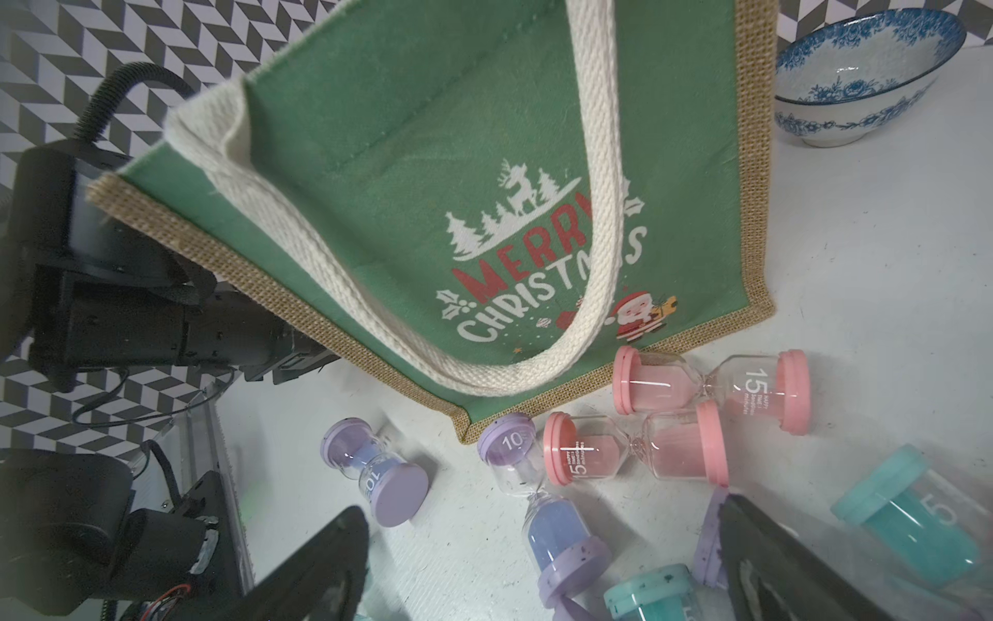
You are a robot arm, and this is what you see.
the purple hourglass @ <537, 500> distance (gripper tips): 13.6 cm.
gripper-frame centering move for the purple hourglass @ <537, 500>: Right: 0.9 cm and down: 10.3 cm.
